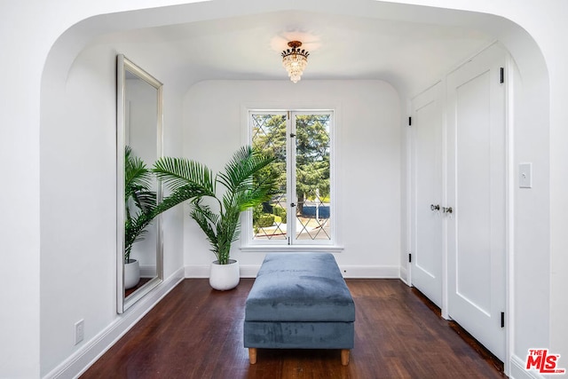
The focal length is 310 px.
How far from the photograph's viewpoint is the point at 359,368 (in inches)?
74.8

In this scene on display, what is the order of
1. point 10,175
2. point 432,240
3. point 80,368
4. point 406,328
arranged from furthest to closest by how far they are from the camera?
1. point 432,240
2. point 406,328
3. point 80,368
4. point 10,175

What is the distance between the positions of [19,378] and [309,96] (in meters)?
3.44

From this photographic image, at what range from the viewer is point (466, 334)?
7.67 ft

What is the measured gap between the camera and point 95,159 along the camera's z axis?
6.70 ft

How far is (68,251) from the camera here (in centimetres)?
179

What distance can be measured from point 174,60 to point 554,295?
3.36 meters

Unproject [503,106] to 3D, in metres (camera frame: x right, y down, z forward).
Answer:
(1.37, -0.52, 1.90)

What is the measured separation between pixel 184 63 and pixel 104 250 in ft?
6.54

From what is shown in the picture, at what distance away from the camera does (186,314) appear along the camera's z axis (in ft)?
8.89

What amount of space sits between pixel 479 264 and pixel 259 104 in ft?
9.13

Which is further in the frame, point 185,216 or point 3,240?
point 185,216

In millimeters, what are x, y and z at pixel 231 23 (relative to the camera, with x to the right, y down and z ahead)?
(-407, -1278, 2352)

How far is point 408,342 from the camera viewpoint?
2219mm

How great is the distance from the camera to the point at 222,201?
3.76 m

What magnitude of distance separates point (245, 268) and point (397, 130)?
2516mm

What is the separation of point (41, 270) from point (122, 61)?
1.55 m

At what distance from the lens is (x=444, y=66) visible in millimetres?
2639

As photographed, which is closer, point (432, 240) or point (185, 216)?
point (432, 240)

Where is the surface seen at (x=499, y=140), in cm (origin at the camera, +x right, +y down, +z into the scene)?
(138, -31, 196)

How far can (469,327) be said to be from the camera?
90.8 inches

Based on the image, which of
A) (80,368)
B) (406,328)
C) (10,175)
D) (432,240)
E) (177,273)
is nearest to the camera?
(10,175)

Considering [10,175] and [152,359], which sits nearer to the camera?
[10,175]
